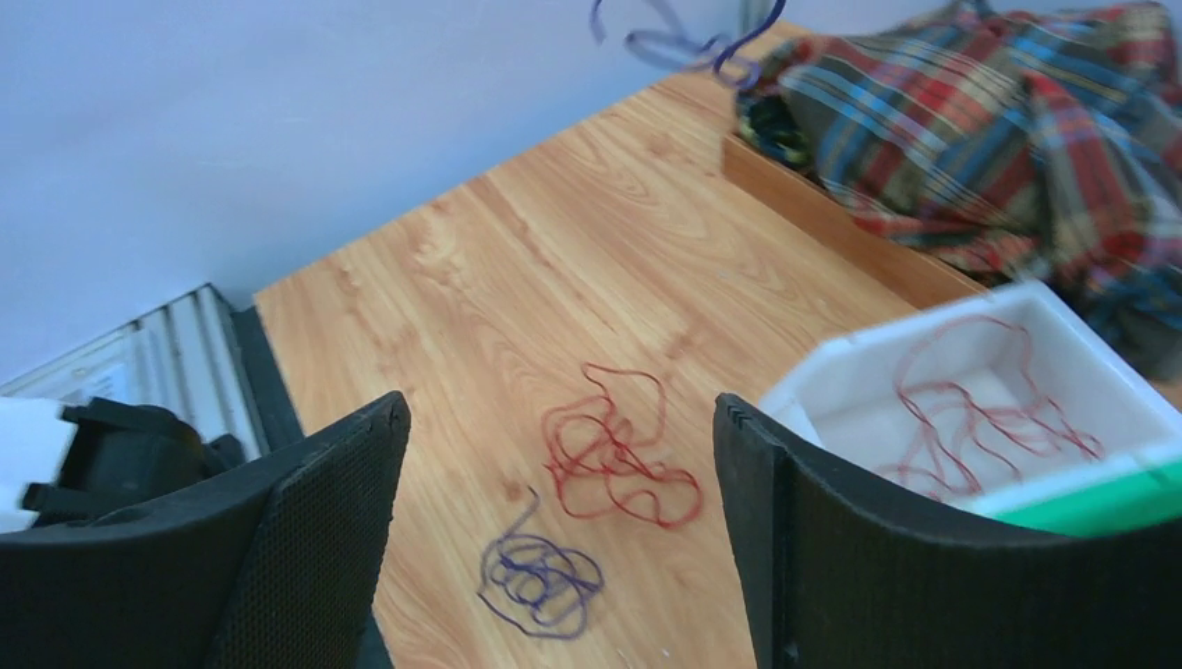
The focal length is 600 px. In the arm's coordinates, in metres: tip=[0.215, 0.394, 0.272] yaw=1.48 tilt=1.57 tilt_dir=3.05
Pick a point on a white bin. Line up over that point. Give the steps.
White bin: at (835, 403)
Going straight down, the gripper lands at: (641, 652)
Gap right in the image ~ 0.138 m
Gap up in the image ~ 0.138 m
Image right, in the arm's axes = (cos(yaw), sin(yaw)) = (cos(1.48), sin(1.48)) = (0.091, 0.996)
Image up, in the arm's axes = (-sin(yaw), cos(yaw)) = (-0.996, 0.091)
Move = gap right * image right + gap up * image up = 0.138 * (0.091, 0.996) + 0.138 * (-0.996, 0.091) = (-0.125, 0.150) m
New position = tip + move = (0.215, 0.394) + (-0.125, 0.150) = (0.090, 0.544) m
Length of the move = sqrt((-0.125)**2 + 0.150**2) = 0.195 m
Lined up already (within 0.02 m)? 0.195 >= 0.02, so no
